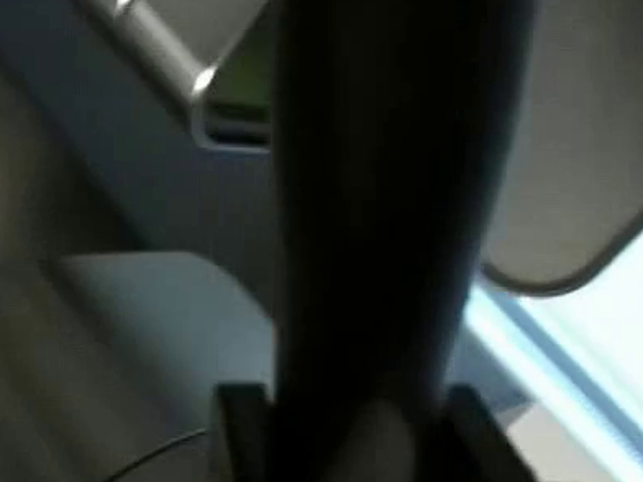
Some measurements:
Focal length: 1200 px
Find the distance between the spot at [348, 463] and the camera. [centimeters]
15 centimeters
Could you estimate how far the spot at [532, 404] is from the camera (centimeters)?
104 centimeters
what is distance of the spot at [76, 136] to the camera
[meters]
0.57 meters
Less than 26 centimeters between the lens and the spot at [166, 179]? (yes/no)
No
